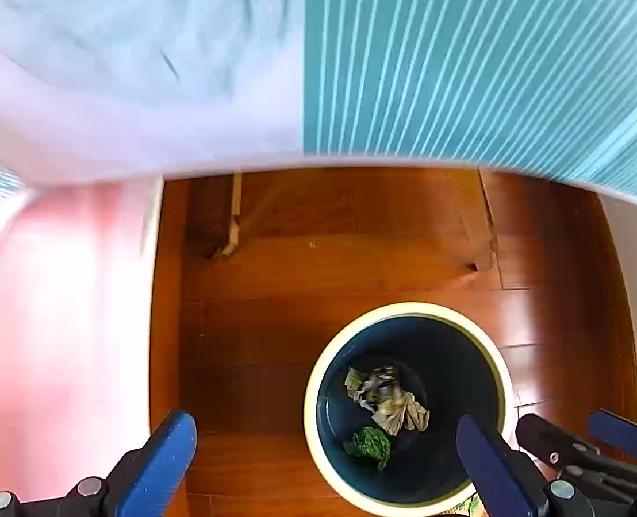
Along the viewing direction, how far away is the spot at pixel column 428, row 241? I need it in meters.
0.680 meters

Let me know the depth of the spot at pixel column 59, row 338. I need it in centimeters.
17.9 centimeters

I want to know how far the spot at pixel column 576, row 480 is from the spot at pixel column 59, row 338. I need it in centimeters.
27.5 centimeters

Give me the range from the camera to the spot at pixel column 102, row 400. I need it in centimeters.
21.5 centimeters

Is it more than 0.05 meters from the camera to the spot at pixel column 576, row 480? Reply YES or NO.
YES

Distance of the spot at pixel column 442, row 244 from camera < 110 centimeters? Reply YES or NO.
YES

